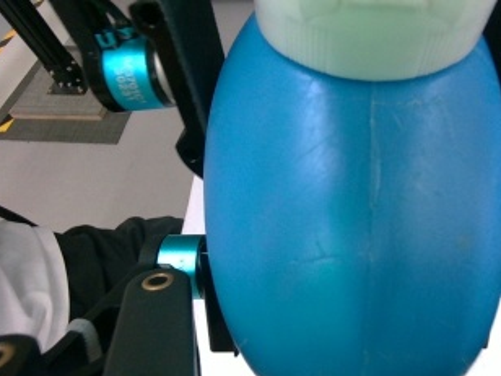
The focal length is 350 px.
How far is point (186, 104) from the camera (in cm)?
7.0
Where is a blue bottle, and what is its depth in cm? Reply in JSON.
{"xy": [358, 170], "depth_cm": 4.4}
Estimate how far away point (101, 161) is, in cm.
144.9
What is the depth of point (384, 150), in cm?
4.4
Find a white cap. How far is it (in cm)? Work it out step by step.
Position in the image: (363, 39)
Edges: (267, 40), (477, 40)
Span in pixels = 477 - 267 = 210 px
Real span ~ 2.6 cm
Distance from the camera = focal length * real span / span in pixels = 350 * 2.6 / 210 = 4.3 cm
